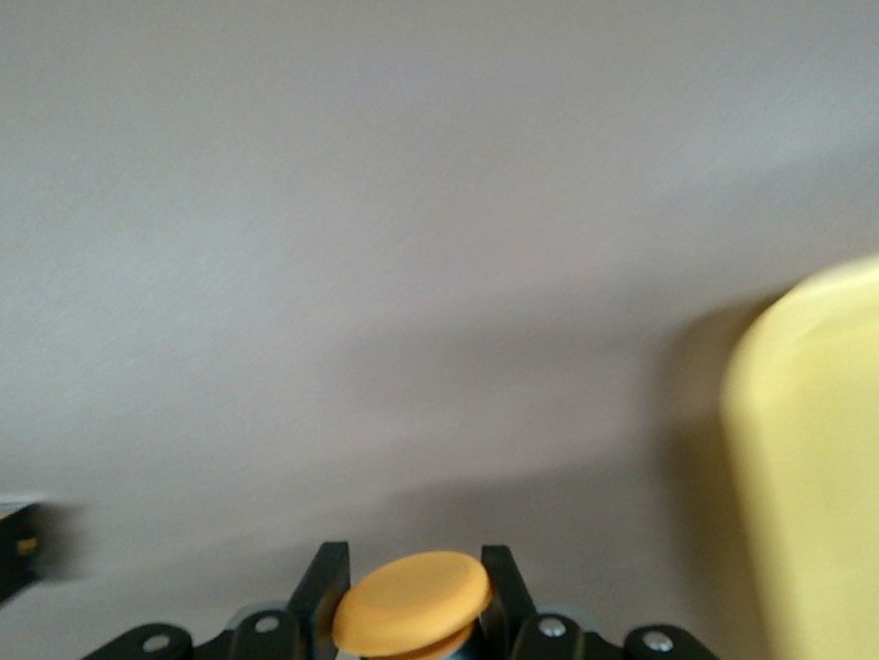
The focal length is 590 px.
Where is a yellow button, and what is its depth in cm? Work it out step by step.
Pixel: (406, 607)
Opposite edges: (334, 625), (489, 583)
Size in pixels = √((489 - 334)² + (625 - 583)²) = 161 px
Actual size ≈ 3.6 cm
Distance = focal length · actual size / size in pixels = 590 · 3.6 / 161 = 13.2 cm
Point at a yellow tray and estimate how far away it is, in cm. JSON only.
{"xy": [835, 383], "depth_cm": 22.3}
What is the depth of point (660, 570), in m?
0.23
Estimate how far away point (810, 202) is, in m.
0.22
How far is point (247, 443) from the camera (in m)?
0.22
